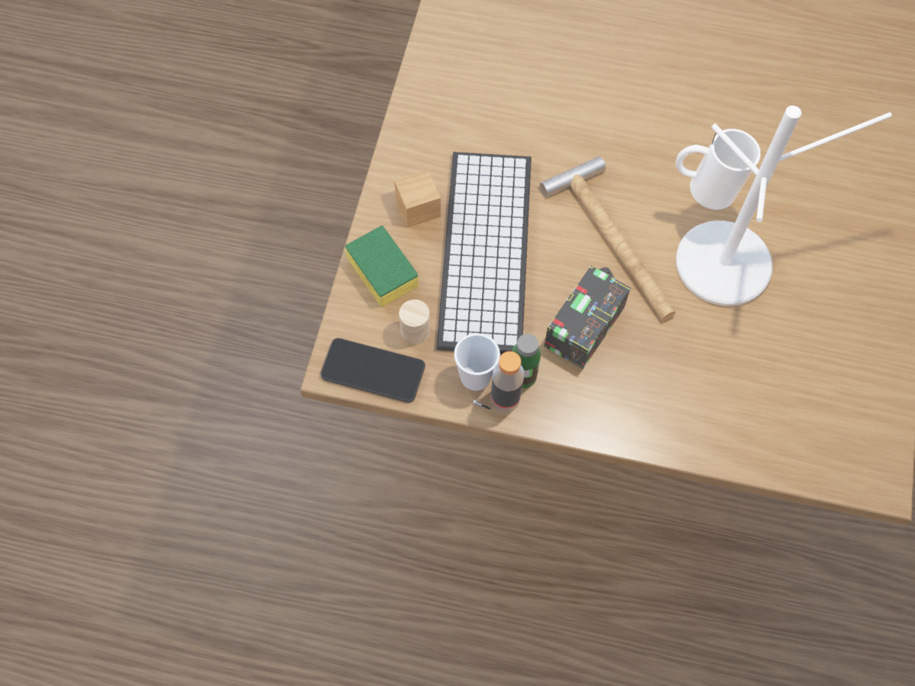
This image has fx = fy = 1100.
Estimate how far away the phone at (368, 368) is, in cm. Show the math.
True size ≈ 14.6 cm
Edge pixels: (326, 357), (419, 382)
Apparent size = √((419 − 326)² + (382 − 357)²) = 96 px
Distance = focal length × true size ÷ apparent size = 1100 × 14.6 ÷ 96 = 167.3 cm
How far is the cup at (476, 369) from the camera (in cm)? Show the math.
True size ≈ 8.3 cm
Edge pixels: (476, 334), (476, 389)
Apparent size = 389 − 334 = 55 px
Distance = focal length × true size ÷ apparent size = 1100 × 8.3 ÷ 55 = 166.0 cm
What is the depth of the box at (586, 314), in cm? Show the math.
True size ≈ 14.1 cm
Edge pixels: (560, 355), (612, 277)
Apparent size = √((612 − 560)² + (355 − 277)²) = 94 px
Distance = focal length × true size ÷ apparent size = 1100 × 14.1 ÷ 94 = 165.0 cm
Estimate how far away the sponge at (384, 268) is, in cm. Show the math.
True size ≈ 11.4 cm
Edge pixels: (361, 236), (402, 294)
Apparent size = √((402 − 361)² + (294 − 236)²) = 71 px
Distance = focal length × true size ÷ apparent size = 1100 × 11.4 ÷ 71 = 176.6 cm
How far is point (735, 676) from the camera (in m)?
2.28
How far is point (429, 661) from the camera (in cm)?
229.0
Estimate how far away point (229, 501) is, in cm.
243.5
